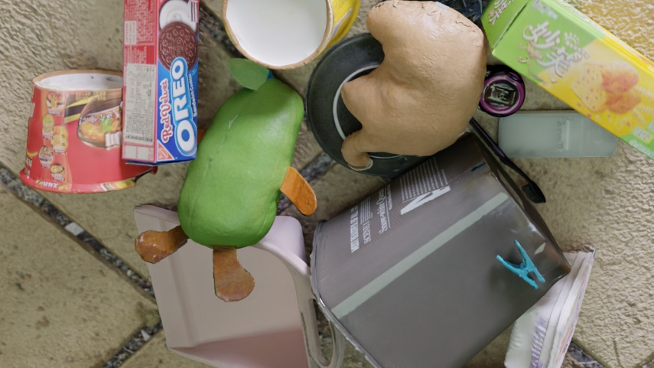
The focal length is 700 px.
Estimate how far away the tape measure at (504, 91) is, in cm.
78.0
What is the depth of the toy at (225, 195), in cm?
76.2
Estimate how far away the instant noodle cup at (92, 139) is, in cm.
76.2
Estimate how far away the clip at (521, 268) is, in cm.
68.7
